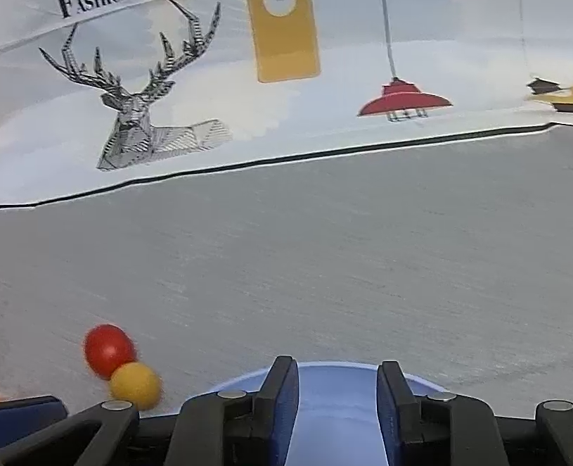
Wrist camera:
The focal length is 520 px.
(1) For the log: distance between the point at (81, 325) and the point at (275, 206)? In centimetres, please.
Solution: 16 centimetres
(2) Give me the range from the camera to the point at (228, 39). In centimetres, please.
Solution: 50 centimetres
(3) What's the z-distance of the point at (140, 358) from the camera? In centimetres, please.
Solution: 31 centimetres
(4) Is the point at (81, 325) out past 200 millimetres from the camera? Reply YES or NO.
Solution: YES
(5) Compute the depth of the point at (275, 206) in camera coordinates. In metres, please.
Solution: 0.38 metres
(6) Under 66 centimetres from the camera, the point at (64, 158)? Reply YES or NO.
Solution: YES
